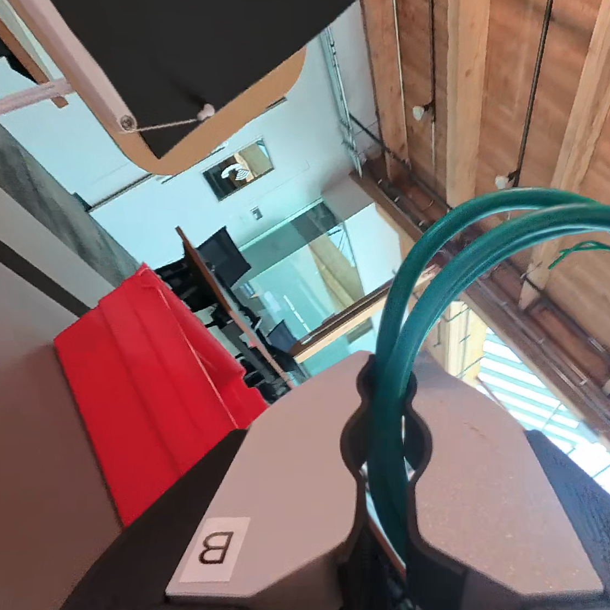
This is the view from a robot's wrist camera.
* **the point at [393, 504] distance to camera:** 10.1 centimetres
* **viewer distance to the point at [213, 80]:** 50.2 centimetres
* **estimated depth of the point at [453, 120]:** 407.3 centimetres
